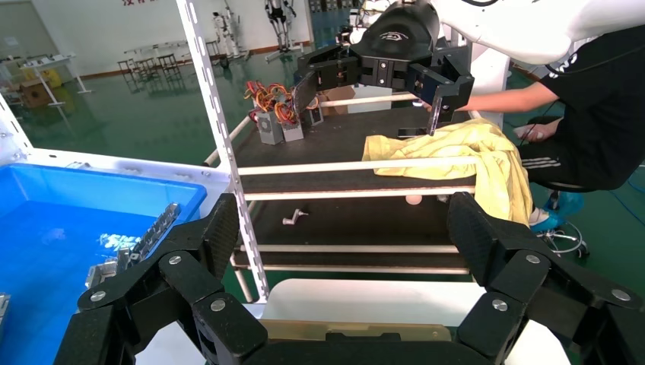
From the camera's viewpoint, the closer of the yellow cloth located at (465, 152) and the spot at (22, 157) is the spot at (22, 157).
The camera is separated from the spot at (338, 157) by 1292 mm.
The yellow cloth located at (465, 152) lies at a distance from the spot at (263, 260) of about 862 mm.
The spot at (595, 92) sits 1065 mm from the camera.
Measured from the camera, the spot at (263, 260) is 1351 mm away.
The camera sees the spot at (335, 214) at a depth of 1566 mm.
The range from the camera to the spot at (138, 223) is 544 mm.
